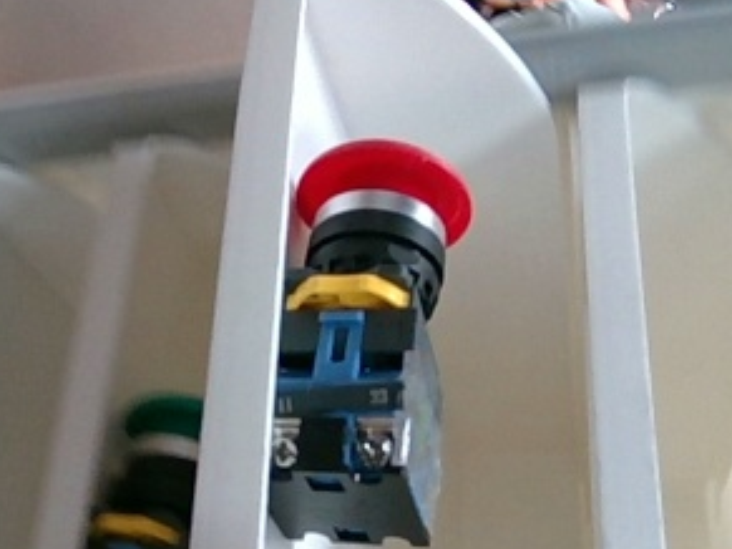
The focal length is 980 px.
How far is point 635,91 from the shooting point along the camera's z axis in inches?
9.83

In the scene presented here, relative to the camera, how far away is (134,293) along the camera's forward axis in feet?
0.827

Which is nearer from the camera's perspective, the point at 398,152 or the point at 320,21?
the point at 398,152

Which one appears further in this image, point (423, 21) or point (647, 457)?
point (423, 21)

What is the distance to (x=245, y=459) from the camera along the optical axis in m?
0.155

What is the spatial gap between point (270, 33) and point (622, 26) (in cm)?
9.4

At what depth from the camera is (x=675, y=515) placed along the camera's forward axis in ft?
1.163

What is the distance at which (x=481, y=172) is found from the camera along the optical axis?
10.05 inches

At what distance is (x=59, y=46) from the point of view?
396 millimetres

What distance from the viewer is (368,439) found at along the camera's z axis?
16.0 cm

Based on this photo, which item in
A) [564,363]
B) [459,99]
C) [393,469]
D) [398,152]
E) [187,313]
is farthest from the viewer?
[564,363]

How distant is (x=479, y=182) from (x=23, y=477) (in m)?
0.155

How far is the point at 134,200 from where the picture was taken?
0.262 meters

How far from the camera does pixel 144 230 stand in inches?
10.30

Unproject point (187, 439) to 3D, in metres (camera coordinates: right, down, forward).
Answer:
(-0.043, 0.040, 0.231)

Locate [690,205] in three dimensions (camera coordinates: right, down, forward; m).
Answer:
(0.085, -0.018, 0.268)

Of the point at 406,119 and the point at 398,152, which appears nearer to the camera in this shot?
the point at 398,152

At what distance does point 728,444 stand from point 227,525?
0.794ft

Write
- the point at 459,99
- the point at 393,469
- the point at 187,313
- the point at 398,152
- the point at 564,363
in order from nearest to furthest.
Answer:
the point at 393,469, the point at 398,152, the point at 459,99, the point at 187,313, the point at 564,363

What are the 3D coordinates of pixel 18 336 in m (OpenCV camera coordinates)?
(-0.106, 0.019, 0.289)

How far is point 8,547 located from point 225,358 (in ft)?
0.480

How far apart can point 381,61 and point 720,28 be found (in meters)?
0.080

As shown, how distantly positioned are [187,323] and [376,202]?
0.095m
